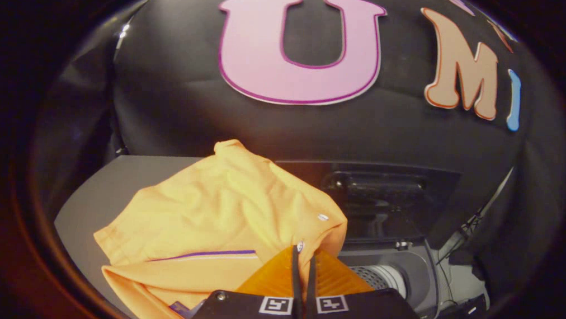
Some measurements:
Depth to pixel (237,126), please. In centimeters, please. Round it. Answer: 52 centimeters
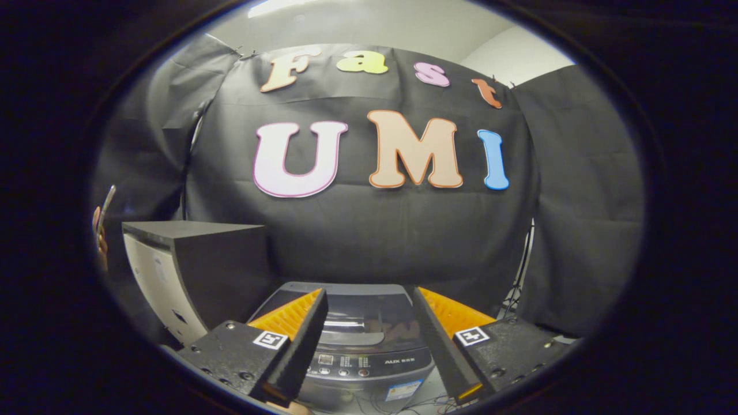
Depth to the grey top-loading washing machine at (366,346), please. In centimeters, please. Round it. Answer: 26 centimeters
